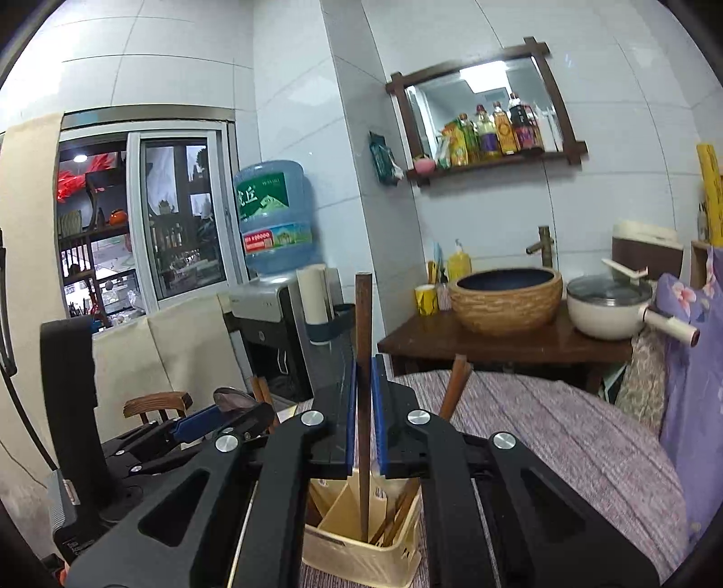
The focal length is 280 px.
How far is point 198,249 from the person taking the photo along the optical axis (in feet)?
3.15

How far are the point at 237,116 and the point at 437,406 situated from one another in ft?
4.37

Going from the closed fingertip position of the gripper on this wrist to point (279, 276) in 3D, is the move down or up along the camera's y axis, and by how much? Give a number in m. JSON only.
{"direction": "up", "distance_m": 0.089}

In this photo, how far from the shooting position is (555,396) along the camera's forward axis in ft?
1.34

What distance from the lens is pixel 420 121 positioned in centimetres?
105.4

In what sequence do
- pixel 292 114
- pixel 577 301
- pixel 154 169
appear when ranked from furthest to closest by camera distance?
pixel 292 114, pixel 154 169, pixel 577 301

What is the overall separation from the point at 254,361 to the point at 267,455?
1044 mm

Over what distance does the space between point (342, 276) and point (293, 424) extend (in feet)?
3.05

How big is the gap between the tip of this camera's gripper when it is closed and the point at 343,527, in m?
0.19

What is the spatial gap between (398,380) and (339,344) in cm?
39.8

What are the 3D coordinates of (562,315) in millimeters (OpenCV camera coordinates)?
(654, 76, 735)

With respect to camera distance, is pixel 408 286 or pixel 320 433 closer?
pixel 320 433

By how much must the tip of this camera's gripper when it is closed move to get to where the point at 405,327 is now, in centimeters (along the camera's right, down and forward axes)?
(15.4, 9.0, 85.4)

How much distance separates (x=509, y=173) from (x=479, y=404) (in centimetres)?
88.5

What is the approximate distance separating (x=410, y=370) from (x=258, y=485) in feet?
2.88

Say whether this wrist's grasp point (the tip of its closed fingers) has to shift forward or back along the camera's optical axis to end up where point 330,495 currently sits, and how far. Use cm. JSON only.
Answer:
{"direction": "forward", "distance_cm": 9.2}

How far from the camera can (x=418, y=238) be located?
3.869 feet

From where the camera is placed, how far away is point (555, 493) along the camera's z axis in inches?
1.62

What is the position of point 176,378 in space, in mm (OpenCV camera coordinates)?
(-659, 304, 790)

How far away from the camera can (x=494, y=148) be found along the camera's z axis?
84.2cm

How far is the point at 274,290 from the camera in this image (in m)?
0.80

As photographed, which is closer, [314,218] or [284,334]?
[284,334]

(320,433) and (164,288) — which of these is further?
(164,288)

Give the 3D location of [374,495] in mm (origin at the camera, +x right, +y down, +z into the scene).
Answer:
(11, 181, 201)

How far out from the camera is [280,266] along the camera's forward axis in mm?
902

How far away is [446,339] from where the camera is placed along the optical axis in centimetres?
81.1

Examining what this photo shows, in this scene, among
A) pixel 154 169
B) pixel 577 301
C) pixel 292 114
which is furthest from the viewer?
pixel 292 114
